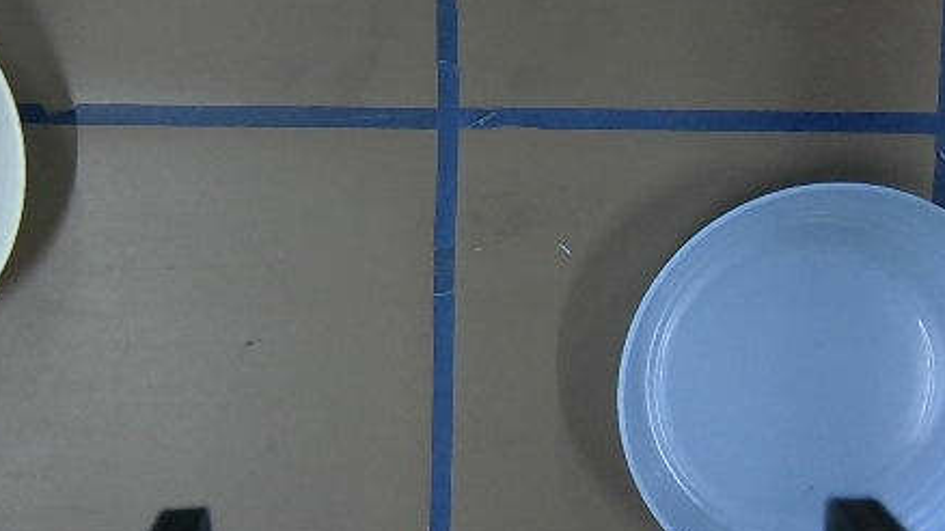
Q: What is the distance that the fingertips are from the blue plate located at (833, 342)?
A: 0.371 m in a straight line.
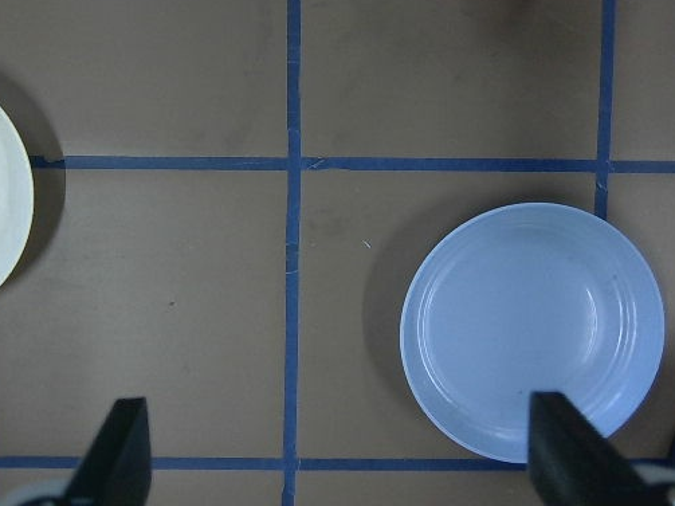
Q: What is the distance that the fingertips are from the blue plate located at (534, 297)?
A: 0.373 m in a straight line.
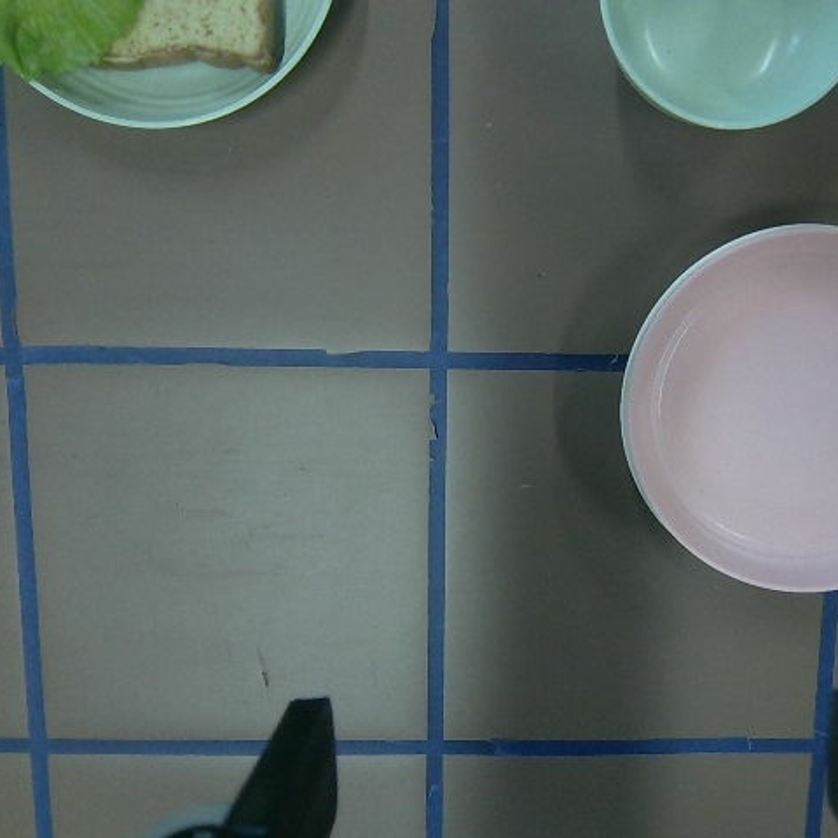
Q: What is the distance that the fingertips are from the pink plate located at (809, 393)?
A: 0.357 m in a straight line.
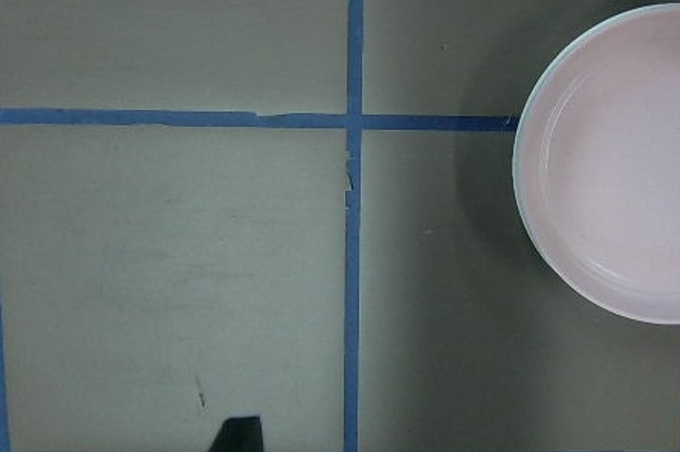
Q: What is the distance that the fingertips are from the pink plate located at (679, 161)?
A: 0.358 m in a straight line.
